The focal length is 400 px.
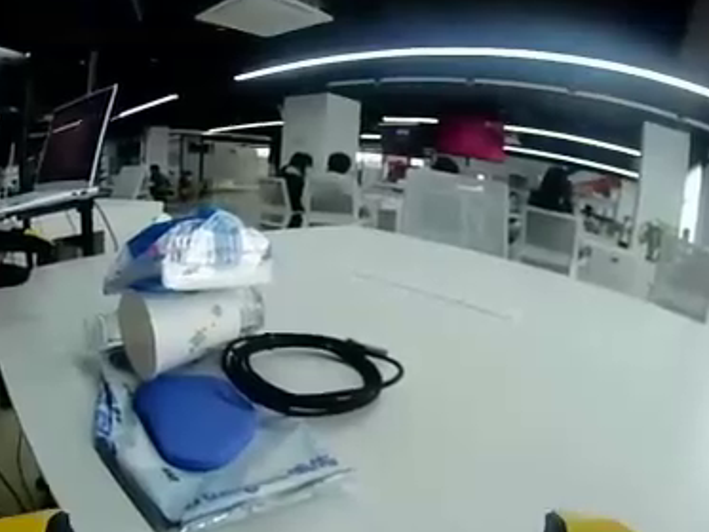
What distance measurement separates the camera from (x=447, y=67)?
442.7cm

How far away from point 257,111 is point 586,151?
435.6 centimetres

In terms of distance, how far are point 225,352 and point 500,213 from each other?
1.680 m

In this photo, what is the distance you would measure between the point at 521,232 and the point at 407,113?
9.591 feet

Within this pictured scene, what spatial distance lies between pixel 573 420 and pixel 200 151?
18.055 ft

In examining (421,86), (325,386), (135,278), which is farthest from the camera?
(421,86)

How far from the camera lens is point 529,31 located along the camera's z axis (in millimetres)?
3226

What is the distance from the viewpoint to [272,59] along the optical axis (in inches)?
173.86

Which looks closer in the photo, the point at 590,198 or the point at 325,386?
the point at 325,386

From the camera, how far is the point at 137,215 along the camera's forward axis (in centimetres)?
203.2

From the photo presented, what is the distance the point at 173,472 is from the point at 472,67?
5.080 m

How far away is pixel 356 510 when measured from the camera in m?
0.193

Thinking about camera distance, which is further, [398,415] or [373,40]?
[373,40]

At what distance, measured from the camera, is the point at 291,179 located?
386.6 centimetres

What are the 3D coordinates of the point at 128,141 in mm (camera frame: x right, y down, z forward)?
(-3055, -1894, 4849)

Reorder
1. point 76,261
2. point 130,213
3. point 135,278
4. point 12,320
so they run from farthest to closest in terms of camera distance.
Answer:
point 130,213, point 76,261, point 12,320, point 135,278

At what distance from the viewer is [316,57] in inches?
167.49

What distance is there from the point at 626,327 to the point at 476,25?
387.5 cm

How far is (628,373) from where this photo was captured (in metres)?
0.422

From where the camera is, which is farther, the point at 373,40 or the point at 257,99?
the point at 257,99

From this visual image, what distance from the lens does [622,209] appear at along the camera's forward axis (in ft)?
14.149

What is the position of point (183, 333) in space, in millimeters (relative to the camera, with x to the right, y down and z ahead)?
(-124, 47, 272)

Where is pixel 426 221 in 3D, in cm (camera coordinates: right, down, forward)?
(32.0, -20.2, 176.3)
